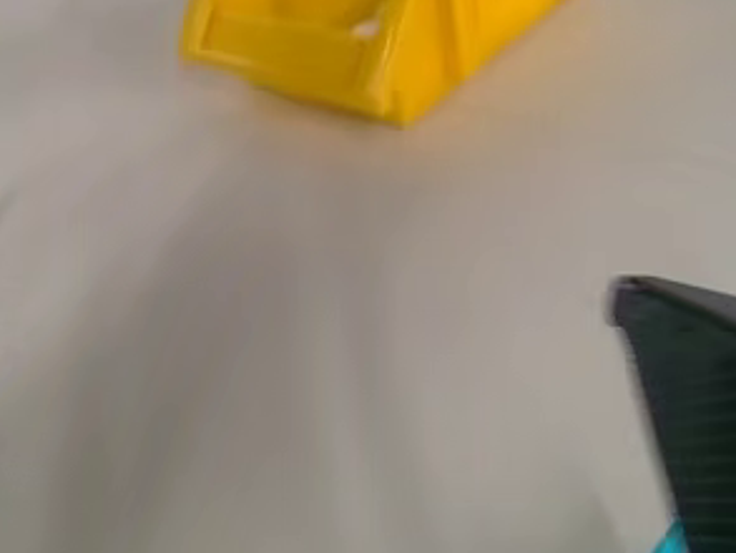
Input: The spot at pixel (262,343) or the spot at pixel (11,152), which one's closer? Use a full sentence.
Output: Of the two, the spot at pixel (11,152) and the spot at pixel (262,343), the one nearest the camera is the spot at pixel (262,343).
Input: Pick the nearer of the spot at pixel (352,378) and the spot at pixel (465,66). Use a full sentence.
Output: In the depth comparison of the spot at pixel (352,378) and the spot at pixel (465,66), the closer one is the spot at pixel (352,378).
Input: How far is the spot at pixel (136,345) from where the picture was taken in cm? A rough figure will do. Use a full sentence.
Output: Seen from the camera, the spot at pixel (136,345) lies at a depth of 33 cm.
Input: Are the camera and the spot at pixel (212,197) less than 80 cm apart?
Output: yes
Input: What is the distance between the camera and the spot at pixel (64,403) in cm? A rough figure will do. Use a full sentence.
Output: The camera depth at the spot at pixel (64,403) is 31 cm.
